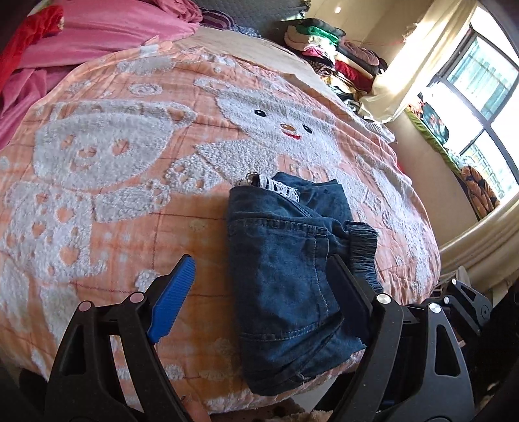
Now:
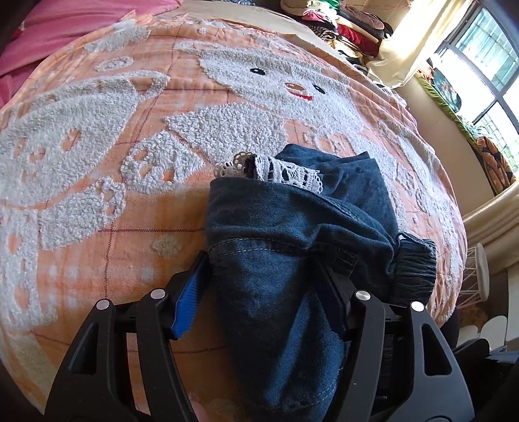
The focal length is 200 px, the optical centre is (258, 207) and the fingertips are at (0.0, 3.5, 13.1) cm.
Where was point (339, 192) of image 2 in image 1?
[311, 204]
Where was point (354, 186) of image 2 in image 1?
[322, 201]
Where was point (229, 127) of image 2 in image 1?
[239, 157]
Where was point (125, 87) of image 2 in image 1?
[163, 115]
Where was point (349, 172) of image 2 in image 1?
[319, 192]
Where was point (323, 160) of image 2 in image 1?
[302, 184]
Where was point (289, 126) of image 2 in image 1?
[280, 159]
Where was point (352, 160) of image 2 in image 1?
[322, 184]
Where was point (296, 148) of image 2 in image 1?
[284, 174]
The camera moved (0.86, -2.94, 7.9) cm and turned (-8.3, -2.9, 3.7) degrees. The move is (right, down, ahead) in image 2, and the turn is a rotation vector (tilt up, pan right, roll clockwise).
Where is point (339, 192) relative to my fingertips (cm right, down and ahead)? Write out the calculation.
Same point in image 1: (311, 204)
Lens distortion: small
Without the rotation = (311, 204) rotated by (8.3, 2.9, -3.7) degrees = (322, 171)
Shift in y = 171 - 192 = -21 px
Pixels from centre = 171 - 207 = -36 px
Depth = (focal length * move down - pixels from centre * move ahead) / shift = (200 * (-2.94) - (-36) * 7.9) / (-21) = (-588 - (-284.4)) / (-21) = -303.6 / (-21) = 14.5 cm
Right of the camera ~ 6.2 cm
Down from the camera ~ -1.1 cm
From the fingertips = (right, down, depth) - fingertips = (6.2, -1.1, 14.5) - (0.0, 3.5, 13.1) = (6.2, -4.6, 1.4) cm
Is that point where the fingertips would close? no
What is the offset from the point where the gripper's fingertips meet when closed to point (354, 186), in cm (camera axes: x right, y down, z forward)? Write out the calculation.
Same point in image 1: (322, 201)
Lens distortion: too large to triangulate
Depth by eye ~ 15.8 cm
Right of the camera ~ 8.3 cm
Down from the camera ~ -1.8 cm
From the fingertips = (right, down, depth) - fingertips = (8.3, -1.8, 15.8) - (0.0, 3.5, 13.1) = (8.3, -5.3, 2.7) cm
Is that point where the fingertips would close? no
